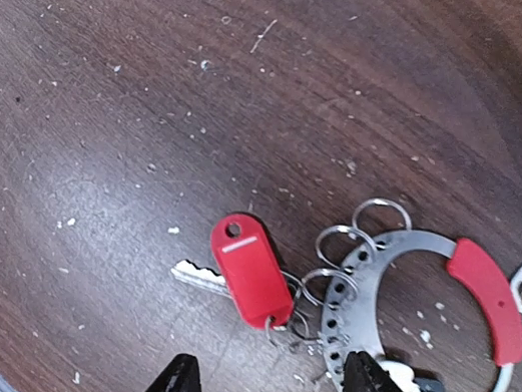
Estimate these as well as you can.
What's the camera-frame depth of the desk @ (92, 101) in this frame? 13cm.
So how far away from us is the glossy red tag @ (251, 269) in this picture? 13cm.
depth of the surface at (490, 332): 13cm.
